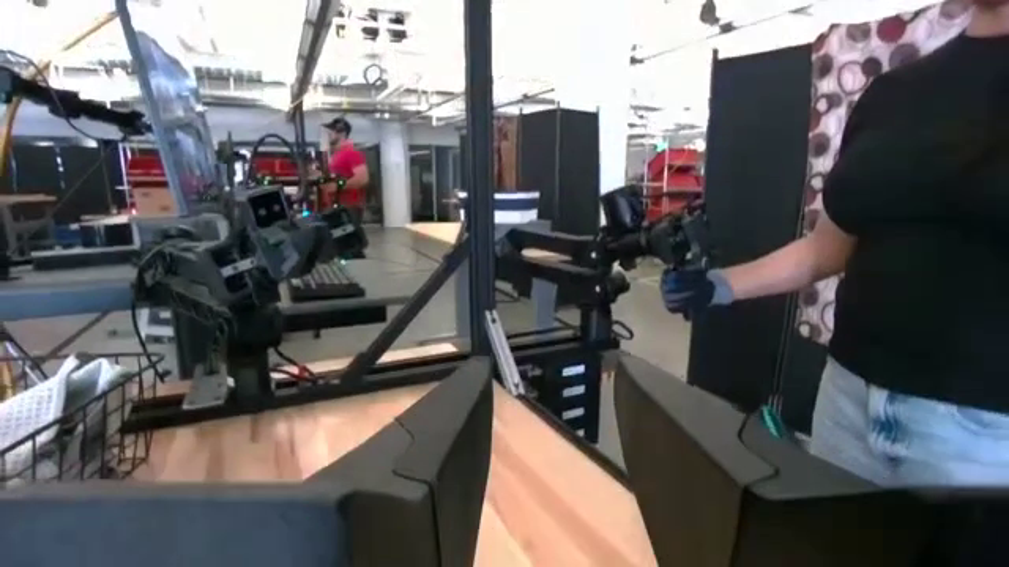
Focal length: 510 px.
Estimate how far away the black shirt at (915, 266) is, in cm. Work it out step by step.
Actual span ≈ 42.2 cm
Endpoints: (915, 62), (915, 394)
Apparent span = 394 - 62 = 332 px
Depth = focal length * actual span / apparent span = 510 * 42.2 / 332 = 64.8 cm
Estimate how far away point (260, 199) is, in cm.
60.2
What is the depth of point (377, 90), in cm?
518.2
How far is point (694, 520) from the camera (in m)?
0.071
